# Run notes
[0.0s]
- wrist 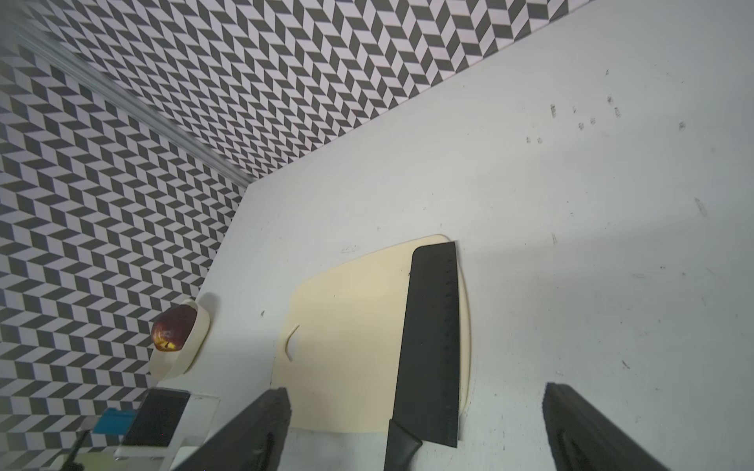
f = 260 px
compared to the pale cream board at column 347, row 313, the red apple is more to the left in this shot.
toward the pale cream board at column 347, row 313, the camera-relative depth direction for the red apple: closer
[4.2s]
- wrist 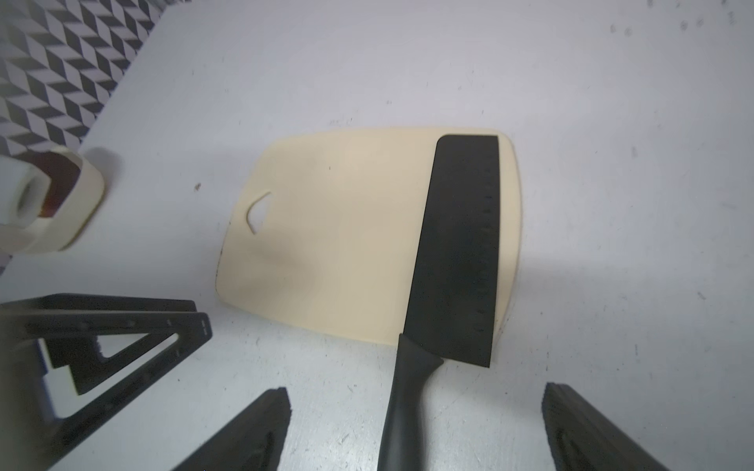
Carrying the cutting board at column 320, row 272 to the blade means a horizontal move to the right in the frame.
